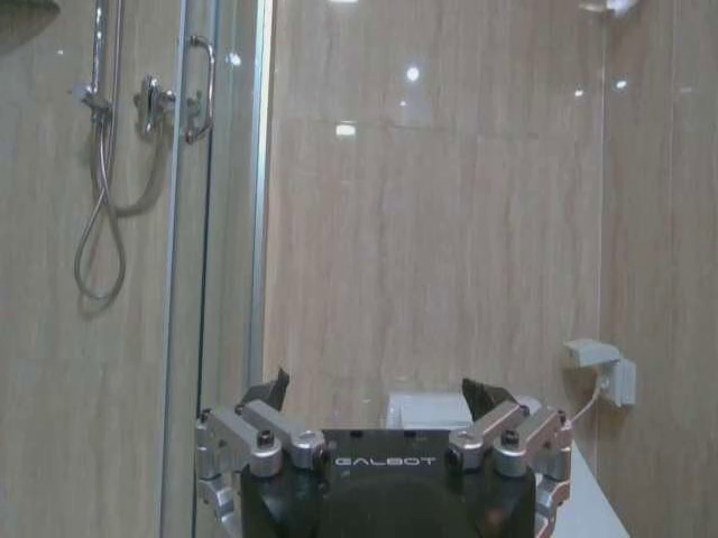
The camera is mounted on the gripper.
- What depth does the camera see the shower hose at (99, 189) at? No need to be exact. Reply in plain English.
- 1052 millimeters, roughly.
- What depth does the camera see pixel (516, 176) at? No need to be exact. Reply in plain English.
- 1102 millimeters, roughly.
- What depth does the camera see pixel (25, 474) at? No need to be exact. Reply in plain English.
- 1043 millimeters, roughly.
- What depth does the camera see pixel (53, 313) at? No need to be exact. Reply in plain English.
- 1058 millimeters, roughly.
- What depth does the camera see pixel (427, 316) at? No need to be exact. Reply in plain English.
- 1107 millimeters, roughly.
